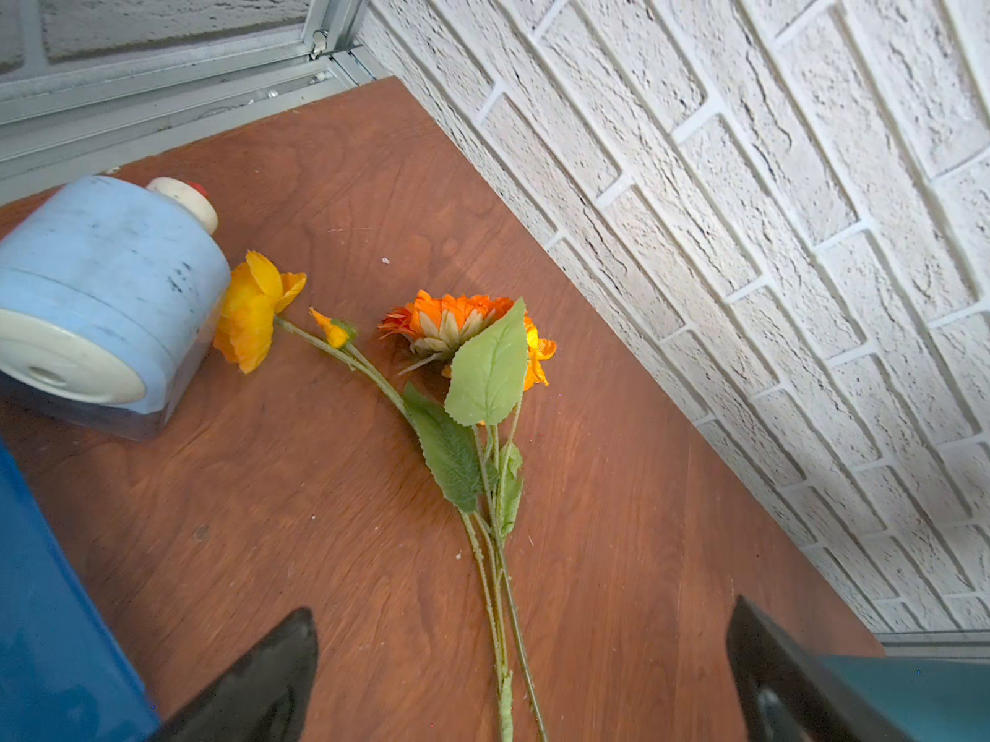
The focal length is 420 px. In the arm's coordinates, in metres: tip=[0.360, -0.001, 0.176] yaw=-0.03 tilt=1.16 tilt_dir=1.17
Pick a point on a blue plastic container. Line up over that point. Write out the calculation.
Blue plastic container: at (83, 310)
Spot straight below the gripper: (303, 651)
Error right in the image ≈ -0.110 m
Error up in the image ≈ 0.082 m
Image right, in the arm's axes = (cos(yaw), sin(yaw)) = (cos(-0.03), sin(-0.03)) = (1.000, -0.030)
Image up, in the arm's axes = (-sin(yaw), cos(yaw)) = (0.030, 1.000)
Move = error right × image right + error up × image up = -0.110 × (1.000, -0.030) + 0.082 × (0.030, 1.000) = (-0.108, 0.085) m
Goal = tip + move = (0.360, -0.001) + (-0.108, 0.085) = (0.252, 0.084) m
Distance to move = √((-0.108)² + 0.085²) = 0.137 m
Lined up already (within 0.02 m)? 0.137 ≥ 0.02, so no
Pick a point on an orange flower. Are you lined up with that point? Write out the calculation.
Orange flower: at (438, 323)
Spot straight below the gripper: (303, 651)
Error right in the image ≈ 0.023 m
Error up in the image ≈ 0.169 m
Image right, in the arm's axes = (cos(yaw), sin(yaw)) = (cos(-0.03), sin(-0.03)) = (1.000, -0.030)
Image up, in the arm's axes = (-sin(yaw), cos(yaw)) = (0.030, 1.000)
Move = error right × image right + error up × image up = 0.023 × (1.000, -0.030) + 0.169 × (0.030, 1.000) = (0.028, 0.168) m
Goal = tip + move = (0.360, -0.001) + (0.028, 0.168) = (0.388, 0.167) m
Distance to move = √(0.028² + 0.168²) = 0.170 m
Lined up (within 0.02 m)? 0.170 ≥ 0.02, so no
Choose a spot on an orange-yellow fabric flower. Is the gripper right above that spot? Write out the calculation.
Orange-yellow fabric flower: at (260, 292)
Spot straight below the gripper: (303, 651)
Error right in the image ≈ -0.071 m
Error up in the image ≈ 0.151 m
Image right, in the arm's axes = (cos(yaw), sin(yaw)) = (cos(-0.03), sin(-0.03)) = (1.000, -0.030)
Image up, in the arm's axes = (-sin(yaw), cos(yaw)) = (0.030, 1.000)
Move = error right × image right + error up × image up = -0.071 × (1.000, -0.030) + 0.151 × (0.030, 1.000) = (-0.066, 0.153) m
Goal = tip + move = (0.360, -0.001) + (-0.066, 0.153) = (0.294, 0.152) m
Distance to move = √((-0.066)² + 0.153²) = 0.167 m
Lined up (within 0.02 m)? 0.167 ≥ 0.02, so no
